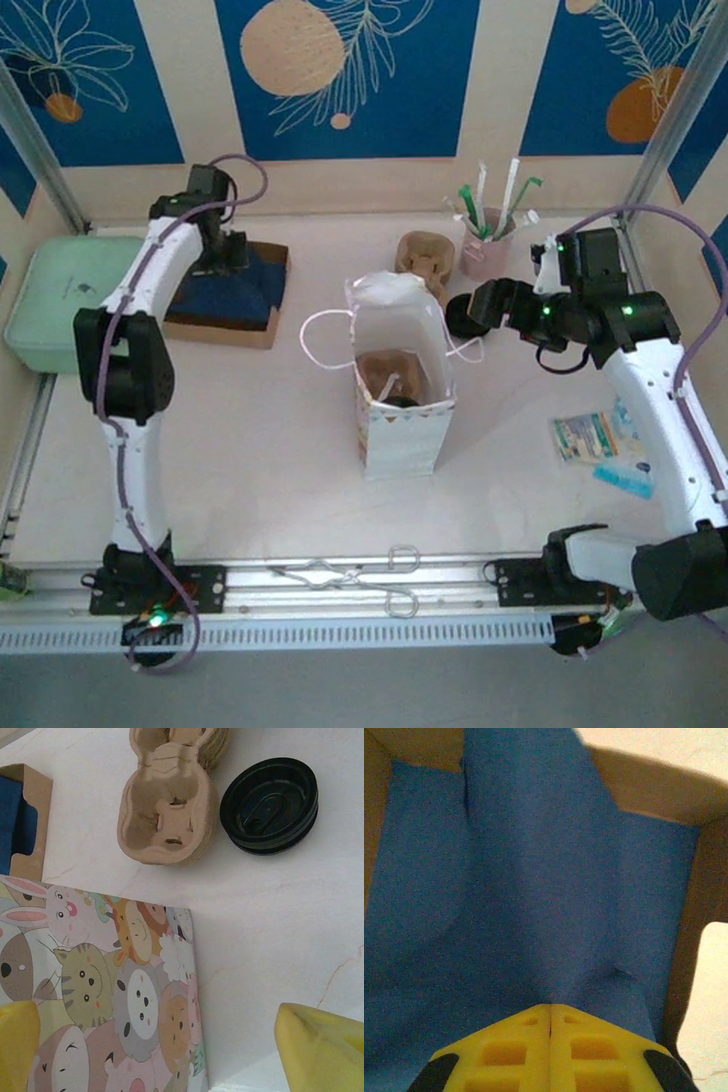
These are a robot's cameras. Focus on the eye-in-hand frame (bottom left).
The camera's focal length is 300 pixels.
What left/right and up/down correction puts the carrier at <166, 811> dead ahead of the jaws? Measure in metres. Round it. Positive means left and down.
(-0.01, -0.02)
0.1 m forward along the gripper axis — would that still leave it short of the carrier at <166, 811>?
Yes
